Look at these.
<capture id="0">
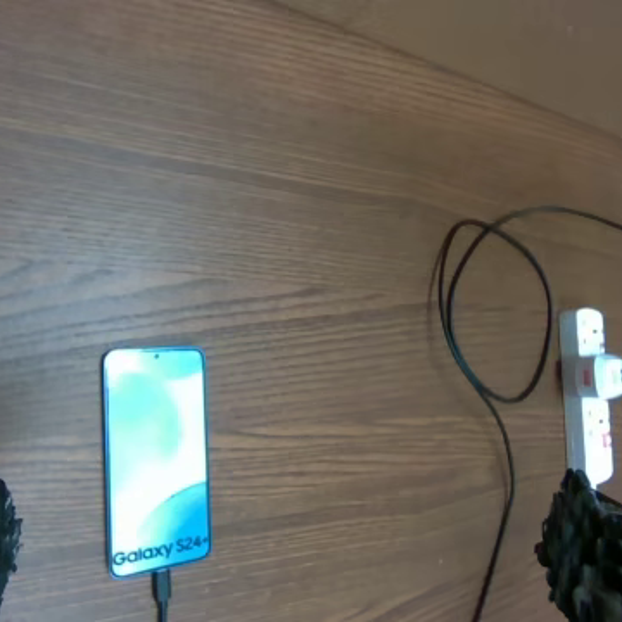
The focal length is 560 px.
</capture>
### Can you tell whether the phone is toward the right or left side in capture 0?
left

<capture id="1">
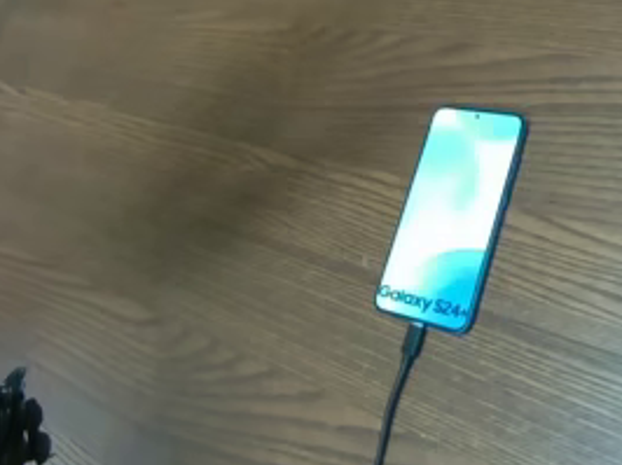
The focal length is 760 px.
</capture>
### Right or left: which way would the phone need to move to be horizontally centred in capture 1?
left

